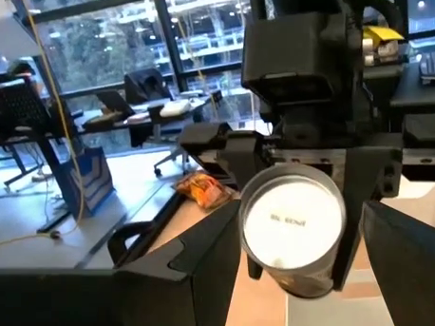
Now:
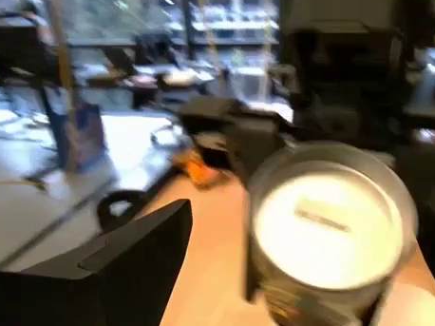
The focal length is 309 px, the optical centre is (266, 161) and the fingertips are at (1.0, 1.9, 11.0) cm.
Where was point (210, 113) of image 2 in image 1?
[201, 140]
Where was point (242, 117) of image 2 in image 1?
[229, 138]
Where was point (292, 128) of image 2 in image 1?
[271, 140]
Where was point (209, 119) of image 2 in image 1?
[202, 144]
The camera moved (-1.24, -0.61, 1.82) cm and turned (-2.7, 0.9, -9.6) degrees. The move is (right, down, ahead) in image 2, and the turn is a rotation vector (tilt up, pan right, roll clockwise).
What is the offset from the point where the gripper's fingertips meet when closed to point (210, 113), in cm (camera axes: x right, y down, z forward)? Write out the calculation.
In image 1: (201, 140)
Lens distortion: small
With the camera's turn undone = (201, 140) rotated by (2.7, -0.9, 9.6) degrees = (201, 114)
Shift in x = 201 - 210 = -9 px, too small to triangulate
Estimated depth ≈ 16.7 cm
Right of the camera = (x - centre x) · depth / focal length = (210 - 266) · 16.7 / 309 = -3.0 cm
Down from the camera = (y - centre y) · depth / focal length = (113 - 161) · 16.7 / 309 = -2.6 cm
From the fingertips = (right, down, depth) - fingertips = (-3.0, -2.6, 16.7) - (1.0, 1.9, 11.0) = (-4.0, -4.5, 5.7) cm
Is that point where the fingertips would close? no
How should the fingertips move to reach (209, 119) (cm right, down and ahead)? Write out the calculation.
In image 1: (202, 144)
Lens distortion: small
With the camera's turn undone = (202, 144) rotated by (2.7, -0.9, 9.6) degrees = (202, 118)
Shift in x = 202 - 209 = -7 px, too small to triangulate
Estimated depth ≈ 16.9 cm
Right of the camera = (x - centre x) · depth / focal length = (209 - 266) · 16.9 / 309 = -3.1 cm
Down from the camera = (y - centre y) · depth / focal length = (119 - 161) · 16.9 / 309 = -2.3 cm
From the fingertips = (right, down, depth) - fingertips = (-3.1, -2.3, 16.9) - (1.0, 1.9, 11.0) = (-4.1, -4.2, 5.9) cm
Is that point where the fingertips would close? no
